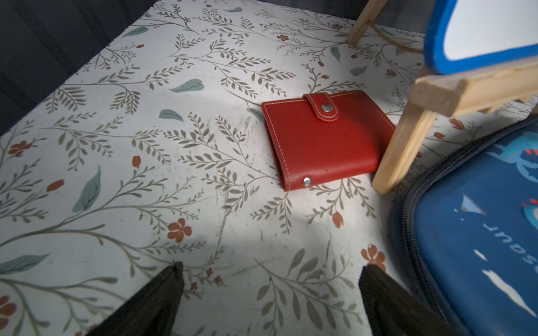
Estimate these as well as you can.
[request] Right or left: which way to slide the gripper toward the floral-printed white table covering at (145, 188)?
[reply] left
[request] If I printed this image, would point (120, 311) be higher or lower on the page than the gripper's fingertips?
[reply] lower
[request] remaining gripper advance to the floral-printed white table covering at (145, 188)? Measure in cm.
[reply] 4.7
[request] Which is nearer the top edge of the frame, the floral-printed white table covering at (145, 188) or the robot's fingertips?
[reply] the floral-printed white table covering at (145, 188)
